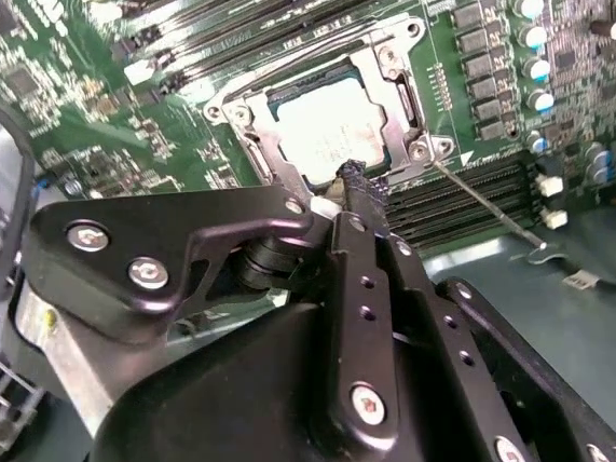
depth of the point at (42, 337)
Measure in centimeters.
7.4 centimeters
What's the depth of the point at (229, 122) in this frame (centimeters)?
19.5 centimeters
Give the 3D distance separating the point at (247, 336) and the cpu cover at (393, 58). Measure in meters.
0.142 meters
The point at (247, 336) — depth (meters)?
0.074 meters
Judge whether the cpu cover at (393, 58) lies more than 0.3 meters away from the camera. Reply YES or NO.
NO
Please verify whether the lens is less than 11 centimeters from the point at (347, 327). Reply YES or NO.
YES
